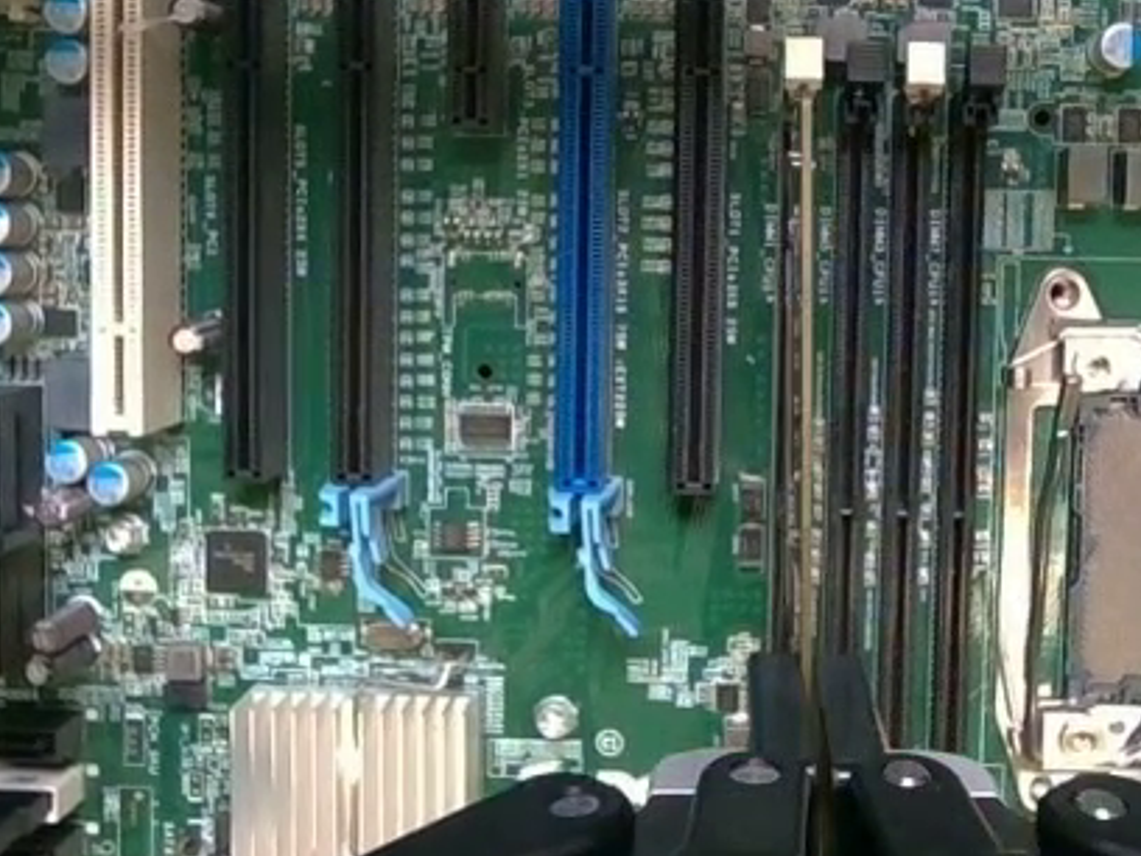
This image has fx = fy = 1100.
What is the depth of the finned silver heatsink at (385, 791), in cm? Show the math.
Physical size: about 4.7 cm
Edges: (230, 791), (482, 791)
Size in the image = 482 - 230 = 252 px
Distance from the camera = focal length * physical size / size in the image = 1100 * 4.7 / 252 = 20.5 cm
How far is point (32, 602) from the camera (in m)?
0.207
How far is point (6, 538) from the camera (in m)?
0.196
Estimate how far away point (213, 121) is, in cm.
20.5
